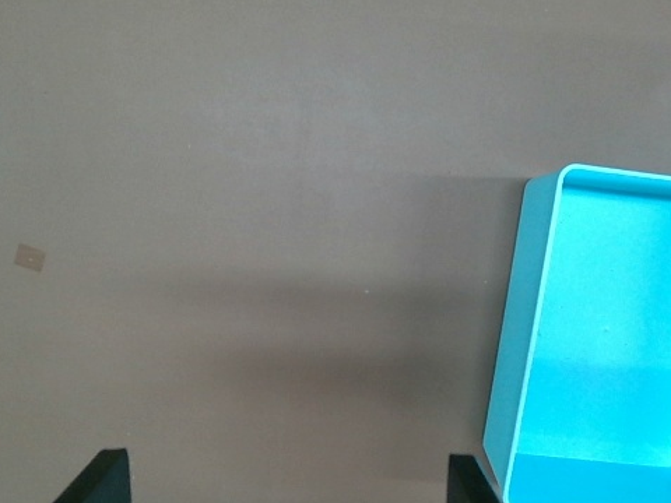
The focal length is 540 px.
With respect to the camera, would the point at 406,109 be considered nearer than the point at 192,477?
Yes

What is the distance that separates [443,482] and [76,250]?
0.468 metres

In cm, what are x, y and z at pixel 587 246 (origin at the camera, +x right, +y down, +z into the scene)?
(26.4, -0.5, 56.8)

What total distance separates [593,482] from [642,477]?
6.4 centimetres

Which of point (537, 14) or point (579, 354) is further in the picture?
point (579, 354)

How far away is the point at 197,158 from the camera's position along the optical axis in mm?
548

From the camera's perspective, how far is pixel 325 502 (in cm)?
59.1

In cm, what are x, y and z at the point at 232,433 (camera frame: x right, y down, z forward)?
(-11.2, 19.9, 58.0)

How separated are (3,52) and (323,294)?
398mm

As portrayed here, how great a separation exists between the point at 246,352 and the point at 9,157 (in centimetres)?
31.3

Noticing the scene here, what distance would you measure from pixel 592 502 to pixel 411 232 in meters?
0.318

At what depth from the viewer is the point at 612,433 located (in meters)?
0.591

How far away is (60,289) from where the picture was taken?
558mm

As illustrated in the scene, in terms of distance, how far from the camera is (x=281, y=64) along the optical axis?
1.773 feet

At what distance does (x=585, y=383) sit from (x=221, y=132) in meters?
0.469

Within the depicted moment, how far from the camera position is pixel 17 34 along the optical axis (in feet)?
1.739

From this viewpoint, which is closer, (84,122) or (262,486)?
(84,122)

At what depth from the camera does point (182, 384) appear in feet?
1.878

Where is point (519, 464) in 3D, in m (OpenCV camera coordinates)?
(0.198, 0.230, 0.575)

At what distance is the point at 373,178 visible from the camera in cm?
55.5

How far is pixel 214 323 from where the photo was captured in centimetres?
56.6
